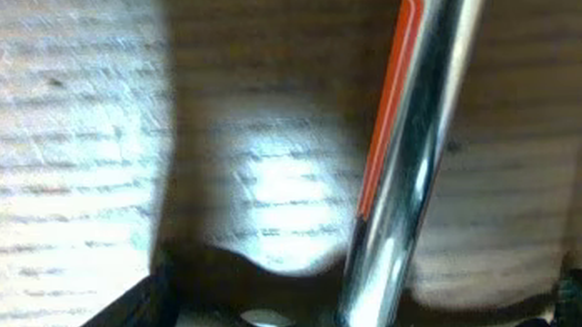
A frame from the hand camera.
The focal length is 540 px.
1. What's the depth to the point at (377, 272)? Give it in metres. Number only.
0.085
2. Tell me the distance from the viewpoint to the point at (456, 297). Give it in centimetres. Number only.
9.8
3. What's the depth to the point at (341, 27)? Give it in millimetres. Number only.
74
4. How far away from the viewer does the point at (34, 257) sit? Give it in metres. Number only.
0.103
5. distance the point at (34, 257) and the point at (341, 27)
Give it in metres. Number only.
0.069
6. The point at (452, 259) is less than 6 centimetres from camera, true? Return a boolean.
False
